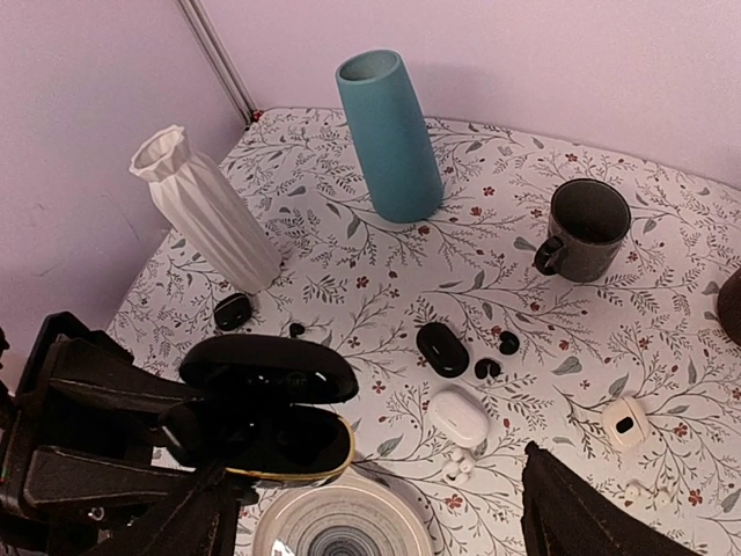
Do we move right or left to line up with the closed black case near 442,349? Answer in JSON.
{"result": "right"}

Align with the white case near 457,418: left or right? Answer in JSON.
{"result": "right"}

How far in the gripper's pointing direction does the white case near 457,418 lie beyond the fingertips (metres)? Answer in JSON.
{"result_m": 0.202}

